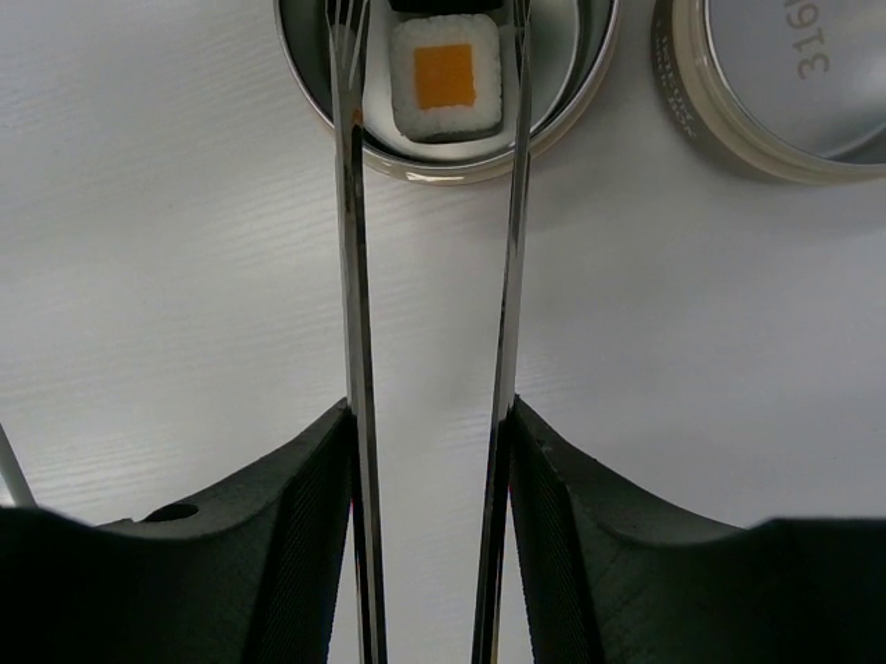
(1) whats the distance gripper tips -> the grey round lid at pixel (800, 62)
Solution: 19.8 cm.
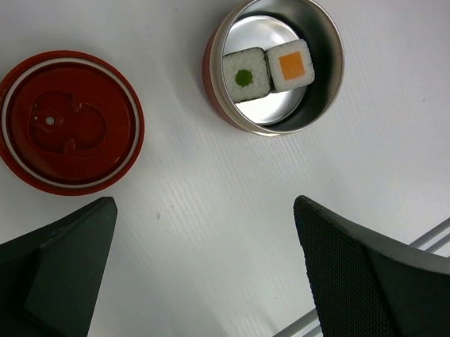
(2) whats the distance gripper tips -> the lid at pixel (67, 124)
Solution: 16.5 cm.
